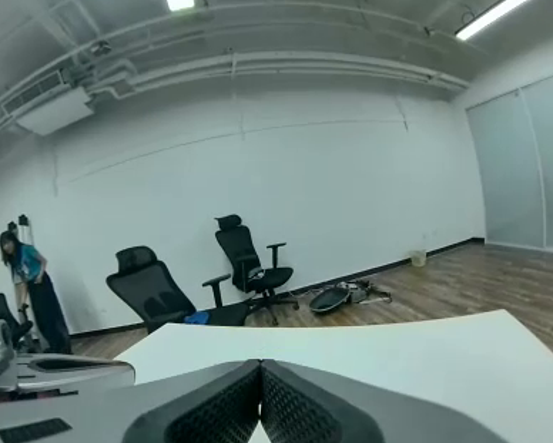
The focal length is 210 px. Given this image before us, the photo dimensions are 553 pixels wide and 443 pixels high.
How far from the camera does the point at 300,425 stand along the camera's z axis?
0.06m

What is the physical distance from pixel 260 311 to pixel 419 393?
7.398 feet

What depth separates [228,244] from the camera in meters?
2.17

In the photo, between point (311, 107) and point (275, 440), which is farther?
point (311, 107)

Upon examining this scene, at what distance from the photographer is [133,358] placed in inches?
15.72

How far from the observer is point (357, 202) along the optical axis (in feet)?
8.97

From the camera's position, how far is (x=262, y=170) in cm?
250.0

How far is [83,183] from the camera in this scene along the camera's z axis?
203.3cm

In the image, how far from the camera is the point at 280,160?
2542 millimetres

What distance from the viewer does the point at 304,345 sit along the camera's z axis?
0.40 meters

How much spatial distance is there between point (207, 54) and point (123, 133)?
130.6cm

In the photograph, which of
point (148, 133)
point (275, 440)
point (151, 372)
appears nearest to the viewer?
point (275, 440)

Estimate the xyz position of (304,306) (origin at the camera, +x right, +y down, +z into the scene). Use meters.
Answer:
(0.315, 0.934, 2.236)

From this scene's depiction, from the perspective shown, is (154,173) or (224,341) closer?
(224,341)

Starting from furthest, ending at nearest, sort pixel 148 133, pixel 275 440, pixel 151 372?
1. pixel 148 133
2. pixel 151 372
3. pixel 275 440

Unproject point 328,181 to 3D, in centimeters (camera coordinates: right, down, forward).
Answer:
(64.5, -50.1, 265.9)

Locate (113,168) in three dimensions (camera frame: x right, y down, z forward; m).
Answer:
(-1.870, -0.669, 2.114)

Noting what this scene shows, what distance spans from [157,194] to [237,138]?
110.9 centimetres

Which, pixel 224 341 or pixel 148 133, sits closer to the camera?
pixel 224 341

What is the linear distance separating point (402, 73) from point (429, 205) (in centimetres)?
192.3

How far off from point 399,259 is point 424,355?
303.8cm

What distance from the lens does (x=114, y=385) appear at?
0.422 feet

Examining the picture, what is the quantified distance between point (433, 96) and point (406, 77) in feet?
3.23
